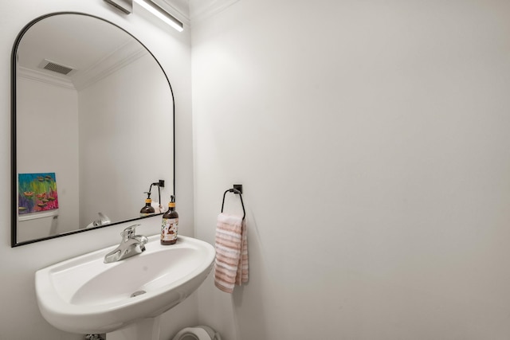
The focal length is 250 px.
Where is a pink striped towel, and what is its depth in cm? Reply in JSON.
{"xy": [230, 252], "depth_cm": 104.1}
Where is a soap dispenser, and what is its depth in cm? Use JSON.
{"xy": [170, 224], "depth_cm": 104.1}
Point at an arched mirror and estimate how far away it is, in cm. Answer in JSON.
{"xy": [86, 127], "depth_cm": 93.0}
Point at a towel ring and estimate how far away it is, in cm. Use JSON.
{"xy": [240, 197], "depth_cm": 112.0}
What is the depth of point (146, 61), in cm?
111.3
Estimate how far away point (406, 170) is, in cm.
79.7
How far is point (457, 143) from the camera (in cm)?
73.8
